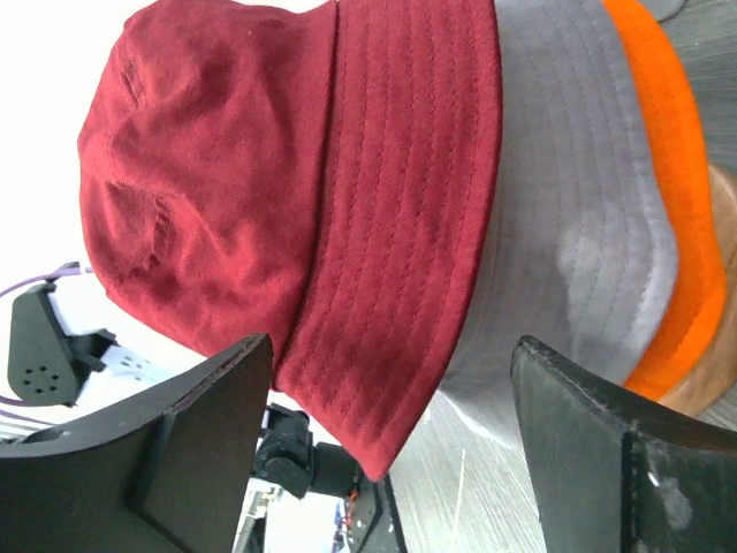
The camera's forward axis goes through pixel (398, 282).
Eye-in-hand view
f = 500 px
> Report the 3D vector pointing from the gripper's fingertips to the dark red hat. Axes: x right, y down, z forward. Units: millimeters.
(-32, -67, 15)
